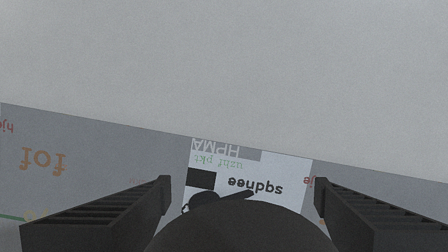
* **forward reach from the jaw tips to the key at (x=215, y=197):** 10cm
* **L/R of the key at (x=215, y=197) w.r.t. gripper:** left
